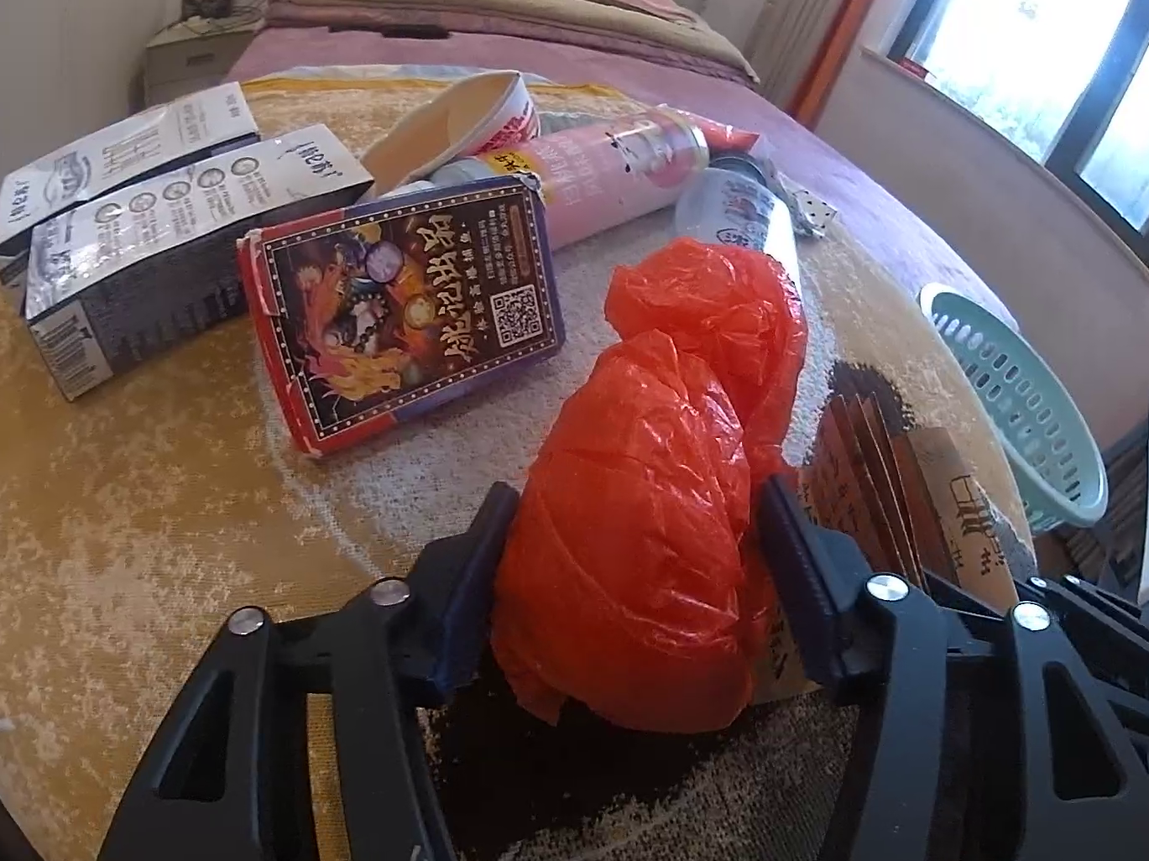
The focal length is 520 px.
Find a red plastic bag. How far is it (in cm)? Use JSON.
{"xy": [634, 589], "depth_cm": 8.0}
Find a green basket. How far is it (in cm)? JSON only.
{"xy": [1053, 456], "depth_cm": 41.4}
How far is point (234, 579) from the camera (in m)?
0.088
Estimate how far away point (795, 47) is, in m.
2.132
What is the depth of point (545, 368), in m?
0.171
